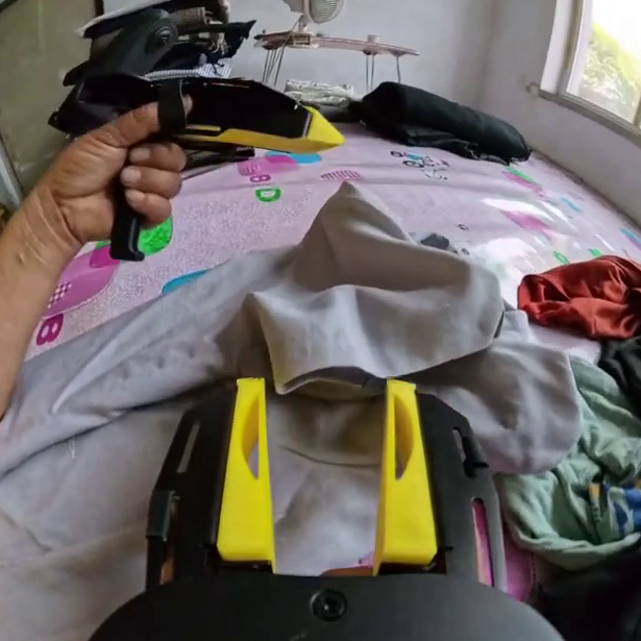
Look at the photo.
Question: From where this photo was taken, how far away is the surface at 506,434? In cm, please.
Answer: That's 12.8 centimeters.

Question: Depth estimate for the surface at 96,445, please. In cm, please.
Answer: Somewhere near 15.9 centimeters.

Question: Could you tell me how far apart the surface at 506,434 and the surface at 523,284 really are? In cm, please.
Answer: Looks like 27.9 centimeters.

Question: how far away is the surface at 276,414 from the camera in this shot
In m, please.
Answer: It's 0.182 meters away.

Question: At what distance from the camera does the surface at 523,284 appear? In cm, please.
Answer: I'd say 32.7 centimeters.

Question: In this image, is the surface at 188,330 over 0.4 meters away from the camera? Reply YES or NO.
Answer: NO

